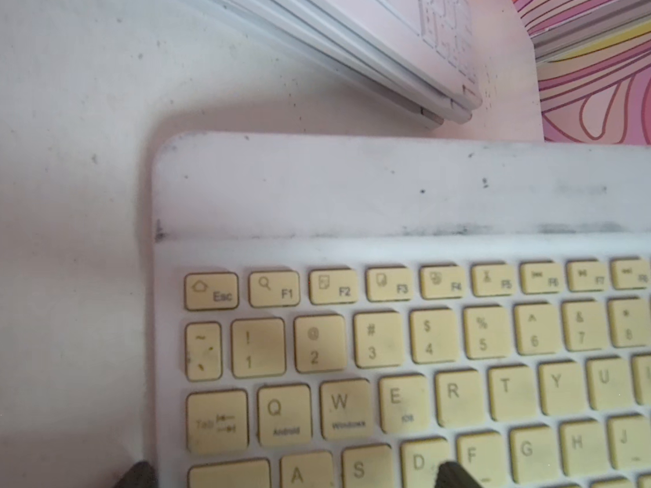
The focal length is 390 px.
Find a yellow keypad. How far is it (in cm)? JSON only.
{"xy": [440, 278], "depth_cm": 11.7}
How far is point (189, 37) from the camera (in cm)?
11.6
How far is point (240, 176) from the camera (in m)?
0.11
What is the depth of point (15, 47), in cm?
8.3
